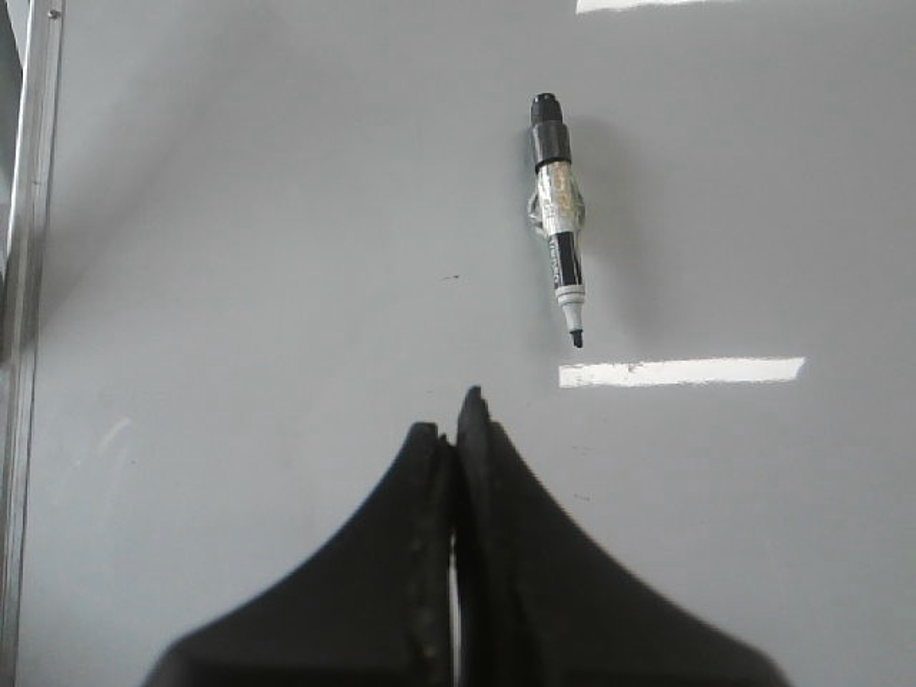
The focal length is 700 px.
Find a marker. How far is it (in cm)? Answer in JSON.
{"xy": [554, 206], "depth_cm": 35.6}
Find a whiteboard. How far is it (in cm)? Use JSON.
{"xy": [294, 256], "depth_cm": 39.1}
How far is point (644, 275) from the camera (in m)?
0.372
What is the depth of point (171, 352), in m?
0.387
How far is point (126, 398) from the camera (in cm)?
38.4
